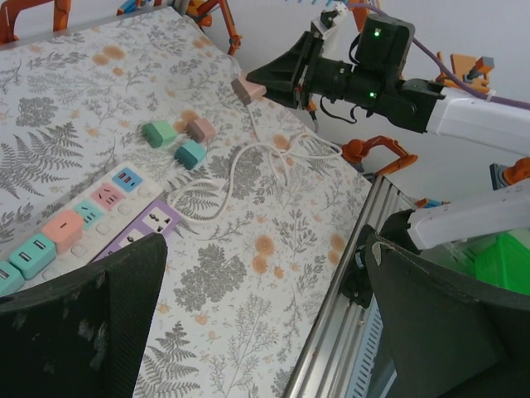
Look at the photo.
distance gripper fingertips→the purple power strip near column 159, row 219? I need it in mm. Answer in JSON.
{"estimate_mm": 375}
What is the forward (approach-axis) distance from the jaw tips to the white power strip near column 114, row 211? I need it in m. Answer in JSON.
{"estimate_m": 0.202}
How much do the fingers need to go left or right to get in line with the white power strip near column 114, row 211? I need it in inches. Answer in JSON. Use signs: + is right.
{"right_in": -8.5}
